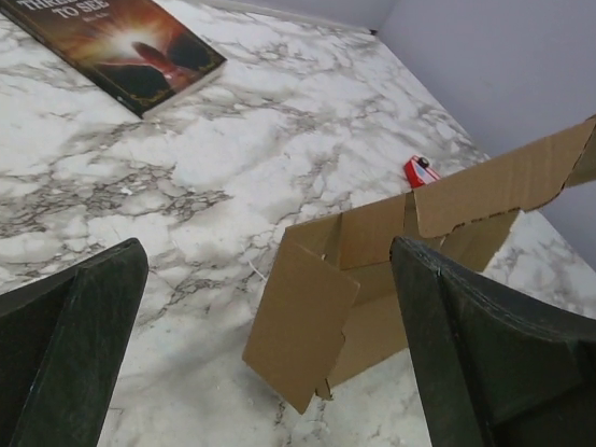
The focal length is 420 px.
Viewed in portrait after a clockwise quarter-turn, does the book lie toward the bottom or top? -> Top.
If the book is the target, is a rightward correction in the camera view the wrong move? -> Yes.
